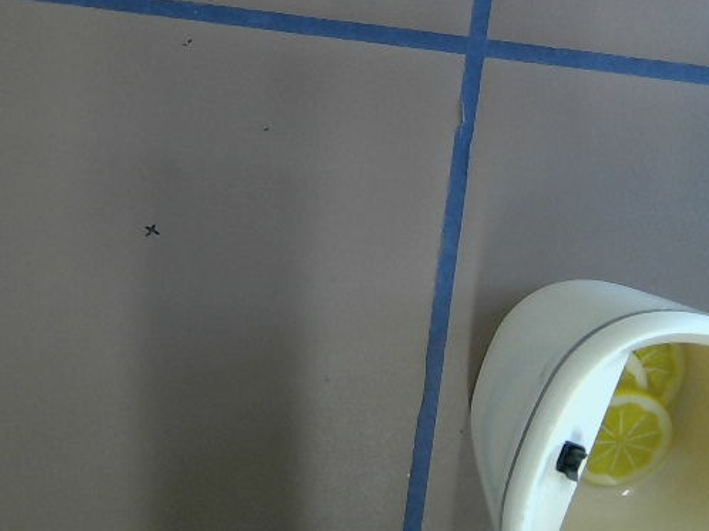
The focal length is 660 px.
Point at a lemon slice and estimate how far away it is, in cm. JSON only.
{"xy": [631, 444], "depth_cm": 36.3}
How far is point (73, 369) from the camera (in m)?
0.371
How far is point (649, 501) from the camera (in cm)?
35.7
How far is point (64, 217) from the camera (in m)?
0.370
